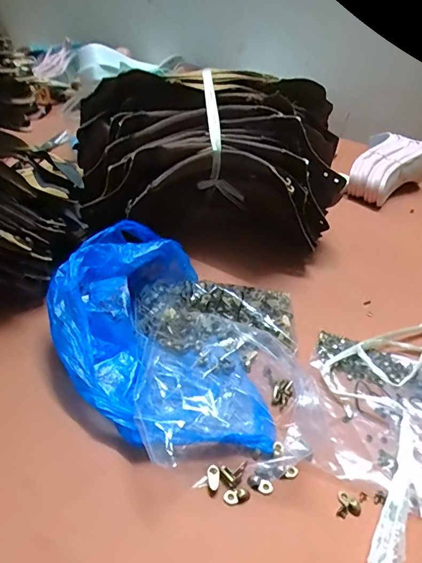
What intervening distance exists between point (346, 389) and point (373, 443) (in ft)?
0.17

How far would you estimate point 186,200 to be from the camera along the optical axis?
53.8cm

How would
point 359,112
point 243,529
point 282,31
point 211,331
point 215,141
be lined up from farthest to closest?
point 282,31
point 359,112
point 215,141
point 211,331
point 243,529

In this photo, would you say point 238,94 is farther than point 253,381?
Yes

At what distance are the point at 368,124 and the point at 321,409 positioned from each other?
2.828ft

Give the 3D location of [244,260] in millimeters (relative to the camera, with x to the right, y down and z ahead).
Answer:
(50, -31, 632)

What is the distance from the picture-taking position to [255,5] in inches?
49.93

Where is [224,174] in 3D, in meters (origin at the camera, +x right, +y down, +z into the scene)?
(0.016, -0.132, 0.524)

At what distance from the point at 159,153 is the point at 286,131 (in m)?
0.14

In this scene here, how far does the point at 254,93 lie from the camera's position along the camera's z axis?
20.52 inches

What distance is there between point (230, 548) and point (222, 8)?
1.37 meters

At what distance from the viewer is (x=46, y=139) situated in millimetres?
780

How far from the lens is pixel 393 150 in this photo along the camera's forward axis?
729 millimetres

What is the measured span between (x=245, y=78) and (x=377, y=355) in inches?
14.02

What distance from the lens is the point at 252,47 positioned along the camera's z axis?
133.0 cm

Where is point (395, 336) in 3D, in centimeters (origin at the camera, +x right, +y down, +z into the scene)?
(18.9, 5.6, 43.6)

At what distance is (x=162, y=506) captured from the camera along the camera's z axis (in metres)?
0.30

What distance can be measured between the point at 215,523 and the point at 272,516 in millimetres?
40

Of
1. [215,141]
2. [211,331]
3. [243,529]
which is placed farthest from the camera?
[215,141]

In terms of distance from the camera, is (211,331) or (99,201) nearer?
(211,331)

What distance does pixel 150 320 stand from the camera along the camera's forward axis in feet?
1.40

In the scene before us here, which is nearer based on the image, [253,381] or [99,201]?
[253,381]

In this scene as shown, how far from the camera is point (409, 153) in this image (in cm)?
71.7
